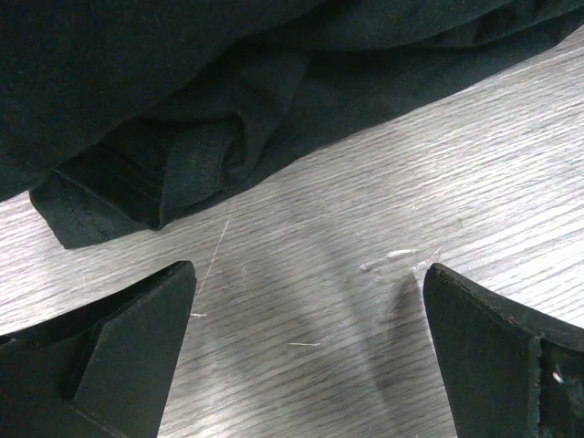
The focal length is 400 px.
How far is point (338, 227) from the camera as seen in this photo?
17.7 cm

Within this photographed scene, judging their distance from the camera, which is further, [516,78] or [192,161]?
[516,78]

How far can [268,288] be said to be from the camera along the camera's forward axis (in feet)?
0.561

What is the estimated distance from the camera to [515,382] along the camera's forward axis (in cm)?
8.0

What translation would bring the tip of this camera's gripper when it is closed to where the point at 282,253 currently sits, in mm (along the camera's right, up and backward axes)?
(-9, 5, -27)

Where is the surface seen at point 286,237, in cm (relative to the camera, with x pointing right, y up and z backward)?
(-0.2, -0.8, -17.8)

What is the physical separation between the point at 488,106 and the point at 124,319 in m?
0.185

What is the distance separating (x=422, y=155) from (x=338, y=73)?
55 millimetres

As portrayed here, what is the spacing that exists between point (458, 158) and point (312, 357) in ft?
0.370

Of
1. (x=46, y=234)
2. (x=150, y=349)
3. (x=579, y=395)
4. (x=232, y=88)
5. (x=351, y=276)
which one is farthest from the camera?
(x=46, y=234)

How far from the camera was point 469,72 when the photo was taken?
0.184 metres

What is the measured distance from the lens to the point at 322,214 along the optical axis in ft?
0.590

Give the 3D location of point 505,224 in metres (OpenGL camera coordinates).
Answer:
(0.095, -0.003, -0.170)

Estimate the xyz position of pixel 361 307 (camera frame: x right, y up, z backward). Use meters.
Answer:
(0.030, -0.038, -0.165)

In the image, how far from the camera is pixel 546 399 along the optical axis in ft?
0.227

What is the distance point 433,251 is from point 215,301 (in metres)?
0.097

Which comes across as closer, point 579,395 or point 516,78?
point 579,395

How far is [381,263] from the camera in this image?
0.170 metres

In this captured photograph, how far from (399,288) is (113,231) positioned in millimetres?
127

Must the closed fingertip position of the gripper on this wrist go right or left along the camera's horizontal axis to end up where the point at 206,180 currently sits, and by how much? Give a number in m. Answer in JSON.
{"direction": "left", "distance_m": 0.039}

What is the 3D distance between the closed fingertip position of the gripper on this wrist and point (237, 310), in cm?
4.0

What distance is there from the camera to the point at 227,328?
16.7 cm

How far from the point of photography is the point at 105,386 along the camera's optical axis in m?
0.090

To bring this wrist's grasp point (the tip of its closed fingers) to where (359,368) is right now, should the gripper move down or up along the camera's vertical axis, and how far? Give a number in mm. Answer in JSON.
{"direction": "down", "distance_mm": 40}

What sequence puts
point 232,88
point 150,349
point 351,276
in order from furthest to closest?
point 351,276
point 232,88
point 150,349

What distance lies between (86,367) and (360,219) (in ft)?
0.406

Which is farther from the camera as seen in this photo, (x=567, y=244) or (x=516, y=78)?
(x=516, y=78)
